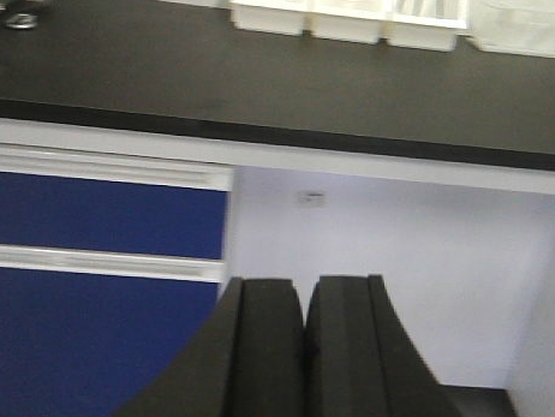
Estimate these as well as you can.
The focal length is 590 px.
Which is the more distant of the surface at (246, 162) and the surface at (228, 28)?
Probably the surface at (228, 28).
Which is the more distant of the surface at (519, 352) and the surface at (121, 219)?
Probably the surface at (519, 352).
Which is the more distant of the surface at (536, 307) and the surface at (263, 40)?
Probably the surface at (536, 307).
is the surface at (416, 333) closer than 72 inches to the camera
yep
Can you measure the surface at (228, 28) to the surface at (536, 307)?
Best guess: 34.1 inches.
